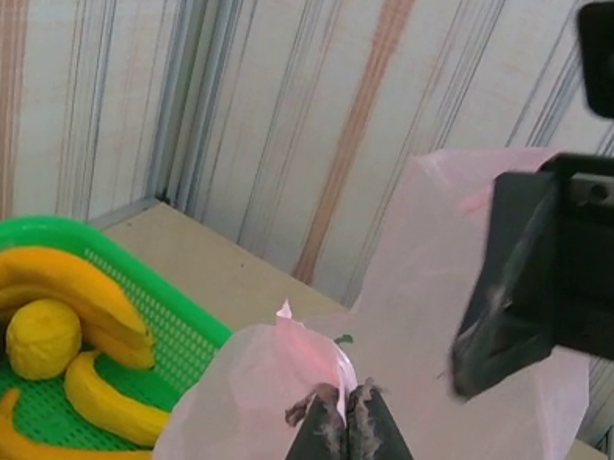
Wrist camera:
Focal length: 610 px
Estimate the distance between the camera and the point at (232, 163).
(a) 93.2cm
(b) 66.2cm

(a) 93.2cm

What depth would a depth sensor at the camera report for the point at (292, 53)?
(a) 21.5cm
(b) 42.1cm
(c) 82.7cm
(d) 10.9cm

(c) 82.7cm

how far is the point at (33, 204) from the point at (232, 163) in real life
(a) 28.7cm
(b) 88.8cm
(c) 50.4cm
(d) 16.3cm

(a) 28.7cm

So which is further, the point at (149, 150) or the point at (320, 368)?
(a) the point at (320, 368)
(b) the point at (149, 150)

(b) the point at (149, 150)

Find which of the point at (538, 240) and the point at (284, 183) lies farther from the camera.
(a) the point at (538, 240)
(b) the point at (284, 183)

(b) the point at (284, 183)

Report the depth value at the point at (33, 204).
(a) 140.4cm
(b) 77.0cm
(c) 42.2cm

(b) 77.0cm

What's the length of the vector from the point at (292, 53) to the point at (538, 240)?
(a) 36.7cm
(b) 68.6cm

(b) 68.6cm

